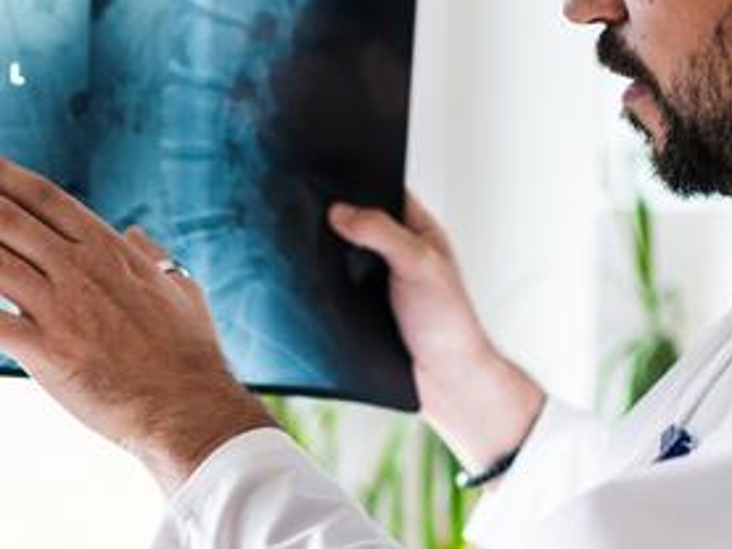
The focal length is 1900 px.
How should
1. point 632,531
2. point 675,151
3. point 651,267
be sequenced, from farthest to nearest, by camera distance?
point 651,267 → point 675,151 → point 632,531

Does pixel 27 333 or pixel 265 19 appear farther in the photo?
pixel 265 19

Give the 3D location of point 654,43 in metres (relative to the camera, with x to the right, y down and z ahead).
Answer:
(0.19, -0.16, 1.32)

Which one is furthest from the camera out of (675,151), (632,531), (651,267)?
(651,267)

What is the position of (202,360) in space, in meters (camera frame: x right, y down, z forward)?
(-0.11, 0.06, 1.27)

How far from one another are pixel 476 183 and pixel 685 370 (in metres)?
1.28

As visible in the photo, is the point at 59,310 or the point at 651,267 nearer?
the point at 59,310

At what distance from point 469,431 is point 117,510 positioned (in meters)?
0.87

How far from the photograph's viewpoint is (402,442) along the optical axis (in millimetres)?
2470

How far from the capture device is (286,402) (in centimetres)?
232

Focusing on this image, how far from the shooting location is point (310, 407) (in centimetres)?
241

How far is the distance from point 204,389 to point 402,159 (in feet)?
1.20

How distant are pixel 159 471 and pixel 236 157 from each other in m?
0.31

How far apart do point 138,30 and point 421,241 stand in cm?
30

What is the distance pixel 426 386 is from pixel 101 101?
41 centimetres

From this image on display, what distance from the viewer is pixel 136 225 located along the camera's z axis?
1.39 m

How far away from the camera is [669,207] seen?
2.36 meters

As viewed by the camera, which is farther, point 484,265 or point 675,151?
point 484,265

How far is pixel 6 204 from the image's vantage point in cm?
122

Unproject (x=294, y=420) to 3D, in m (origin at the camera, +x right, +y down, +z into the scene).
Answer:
(-0.09, 0.18, 2.33)

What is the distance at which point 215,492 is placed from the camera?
1.21 m

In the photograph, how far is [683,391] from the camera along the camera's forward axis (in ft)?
4.29

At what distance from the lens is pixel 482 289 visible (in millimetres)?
2591
